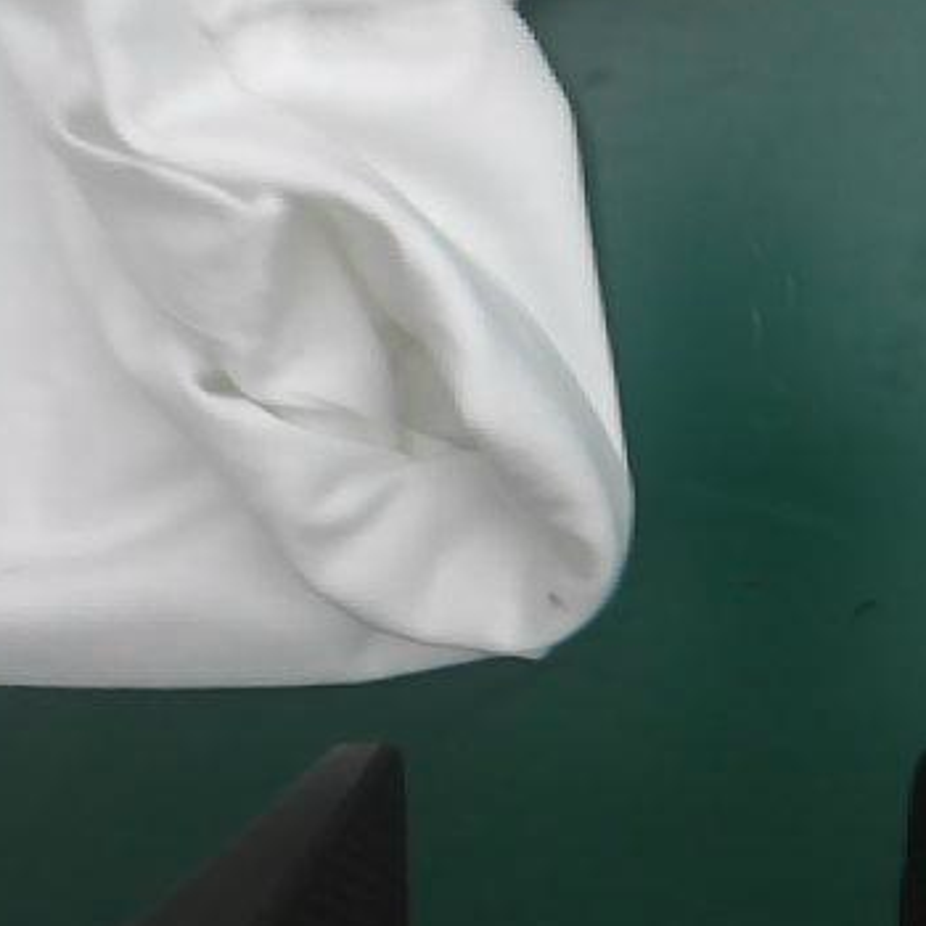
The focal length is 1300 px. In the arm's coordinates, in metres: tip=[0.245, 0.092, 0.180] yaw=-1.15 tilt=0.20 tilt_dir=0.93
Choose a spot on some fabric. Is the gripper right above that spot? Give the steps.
Fabric: pixel (205, 374)
Going straight down, the gripper lands at: (706, 583)
Gap right in the picture ~ -0.073 m
Gap up in the picture ~ 0.036 m
Picture right, in the arm's axes = (cos(yaw), sin(yaw)) = (cos(-1.15), sin(-1.15)) = (0.408, -0.913)
Picture up, in the arm's axes = (-sin(yaw), cos(yaw)) = (0.913, 0.408)
Move = gap right * picture right + gap up * picture up = -0.073 * (0.408, -0.913) + 0.036 * (0.913, 0.408) = (0.003, 0.081) m
New position = tip + move = (0.245, 0.092) + (0.003, 0.081) = (0.248, 0.173) m
Length of the move = sqrt(0.003**2 + 0.081**2) = 0.081 m
Lined up (within 0.02 m)? 0.081 >= 0.02, so no
